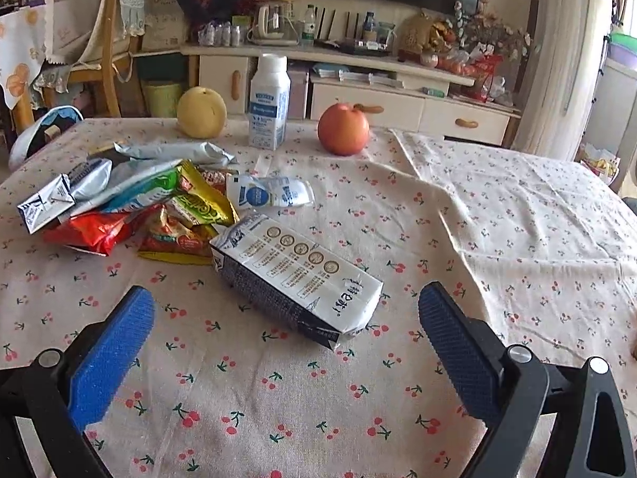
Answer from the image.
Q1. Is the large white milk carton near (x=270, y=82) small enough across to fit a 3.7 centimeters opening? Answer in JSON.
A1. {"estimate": false}

